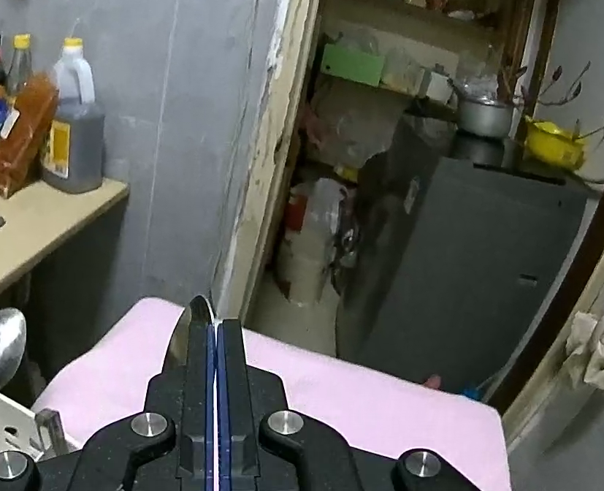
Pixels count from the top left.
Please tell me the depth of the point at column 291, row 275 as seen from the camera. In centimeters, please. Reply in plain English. The estimated depth of the point at column 291, row 275 from the camera is 183.0 cm.
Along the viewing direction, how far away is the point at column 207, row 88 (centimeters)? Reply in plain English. Relative to the camera, the point at column 207, row 88 sits at a depth of 67.3 cm.
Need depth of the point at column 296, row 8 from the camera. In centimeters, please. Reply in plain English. By my estimate, the point at column 296, row 8 is 62.1 cm from the camera.
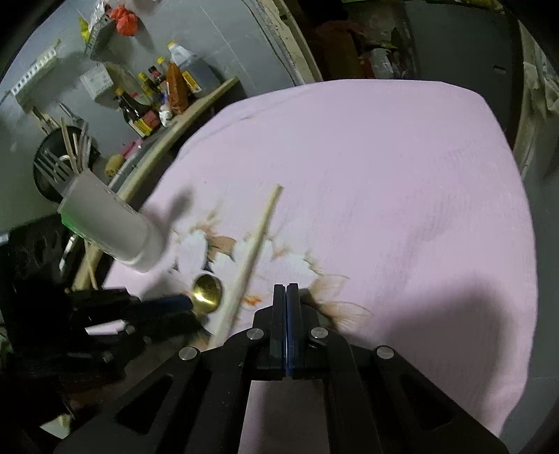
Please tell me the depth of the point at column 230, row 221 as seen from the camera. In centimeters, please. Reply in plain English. The estimated depth of the point at column 230, row 221 from the camera is 17.8 cm.
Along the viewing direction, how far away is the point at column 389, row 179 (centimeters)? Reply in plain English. Relative to the camera, the point at column 389, row 179 sits at a depth of 13.5 cm.
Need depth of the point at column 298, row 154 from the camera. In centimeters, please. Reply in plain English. By my estimate, the point at column 298, row 154 is 18.6 cm from the camera.
